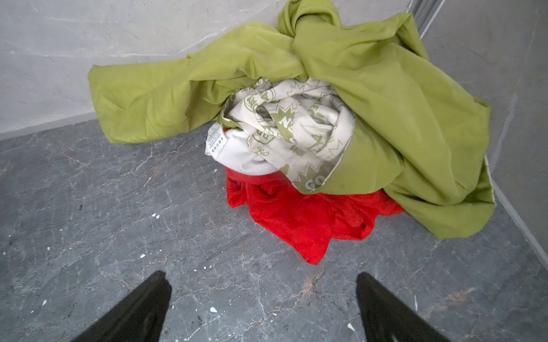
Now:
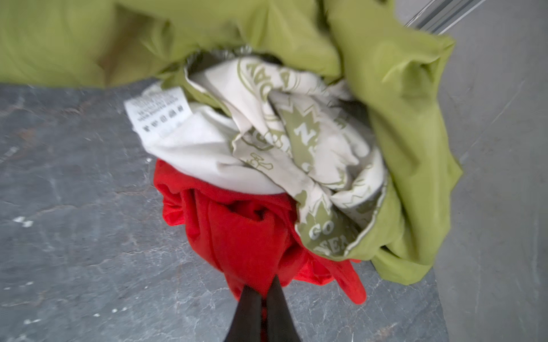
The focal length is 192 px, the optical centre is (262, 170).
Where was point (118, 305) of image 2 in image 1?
[207, 264]
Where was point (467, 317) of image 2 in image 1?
out of view
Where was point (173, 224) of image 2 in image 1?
[234, 205]
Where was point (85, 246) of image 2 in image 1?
[186, 227]
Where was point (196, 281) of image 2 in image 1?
[255, 247]
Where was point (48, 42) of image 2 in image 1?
[166, 107]
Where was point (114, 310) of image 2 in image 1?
[204, 267]
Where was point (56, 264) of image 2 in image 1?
[172, 239]
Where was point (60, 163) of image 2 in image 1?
[170, 181]
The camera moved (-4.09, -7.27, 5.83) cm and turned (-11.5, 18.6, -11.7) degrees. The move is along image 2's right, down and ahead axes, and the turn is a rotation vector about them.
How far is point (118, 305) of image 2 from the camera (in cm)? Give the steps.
Same point in image 1: (207, 264)
Lens distortion: small, but non-square pixels can throw off triangulation
Depth ≈ 17.4 cm
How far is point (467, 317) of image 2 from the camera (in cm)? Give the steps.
Same point in image 1: out of view, so can't triangulate
Depth ≈ 29.4 cm
